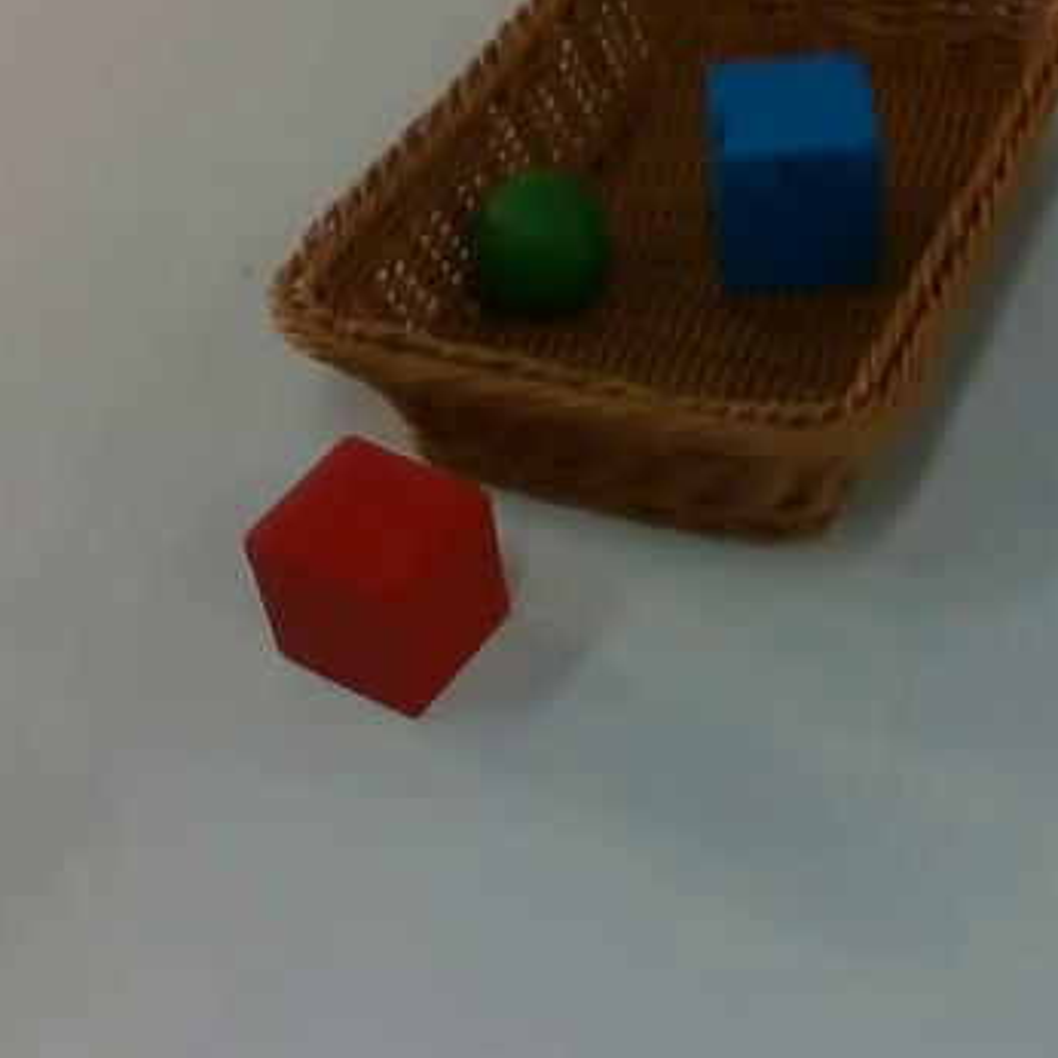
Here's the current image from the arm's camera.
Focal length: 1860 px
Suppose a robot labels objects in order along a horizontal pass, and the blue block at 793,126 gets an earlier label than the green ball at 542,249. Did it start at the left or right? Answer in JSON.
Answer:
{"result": "right"}
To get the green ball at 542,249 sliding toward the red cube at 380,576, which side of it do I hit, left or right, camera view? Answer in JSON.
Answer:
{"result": "right"}
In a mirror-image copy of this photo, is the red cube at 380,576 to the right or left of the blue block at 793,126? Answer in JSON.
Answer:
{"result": "right"}
